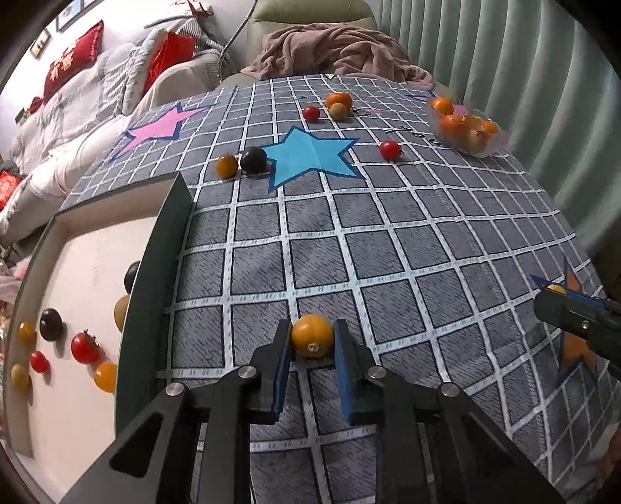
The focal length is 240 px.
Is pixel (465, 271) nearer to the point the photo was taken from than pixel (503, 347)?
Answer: no
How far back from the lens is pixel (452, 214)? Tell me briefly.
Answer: Maybe 18.3 centimeters.
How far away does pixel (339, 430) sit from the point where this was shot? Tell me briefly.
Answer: Maybe 9.9 centimeters.
